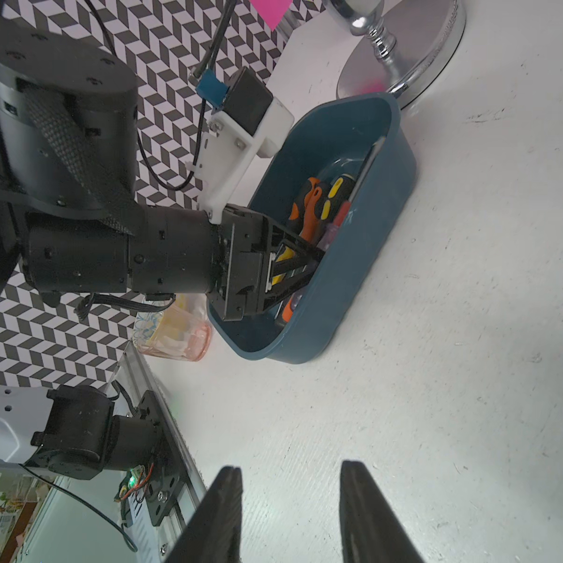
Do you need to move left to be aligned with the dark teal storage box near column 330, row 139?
No
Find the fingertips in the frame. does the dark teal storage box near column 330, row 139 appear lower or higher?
Higher
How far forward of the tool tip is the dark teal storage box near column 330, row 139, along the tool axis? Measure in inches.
12.7 in
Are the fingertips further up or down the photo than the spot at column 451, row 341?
Down
